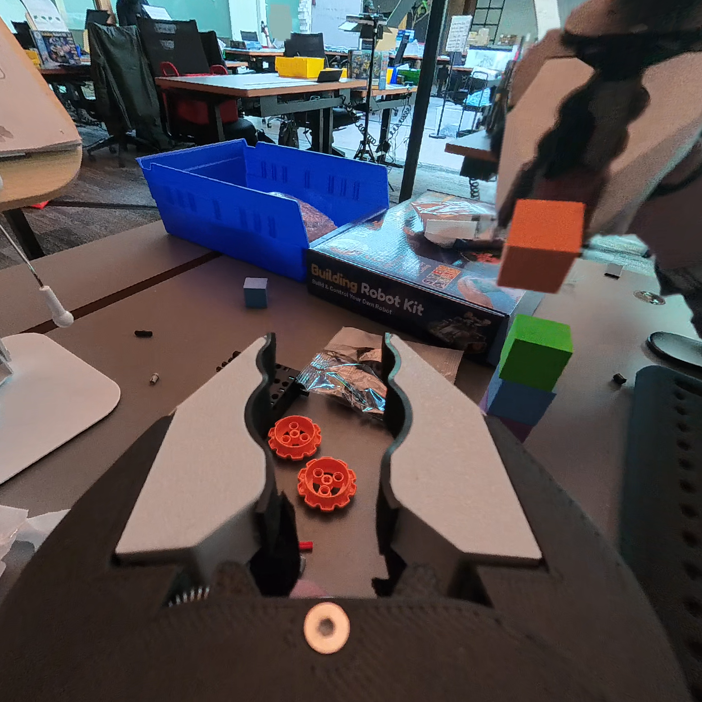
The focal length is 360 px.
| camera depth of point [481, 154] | 5.0 ft. |
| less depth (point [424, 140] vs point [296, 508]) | Point [296, 508]. |
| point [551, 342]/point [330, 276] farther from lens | Point [330, 276]. |
